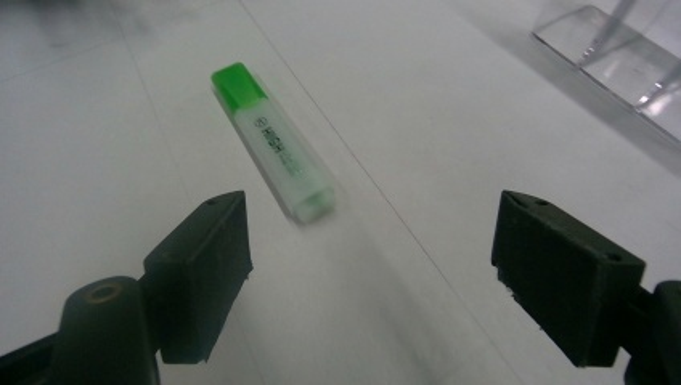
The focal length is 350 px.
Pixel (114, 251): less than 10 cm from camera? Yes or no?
no

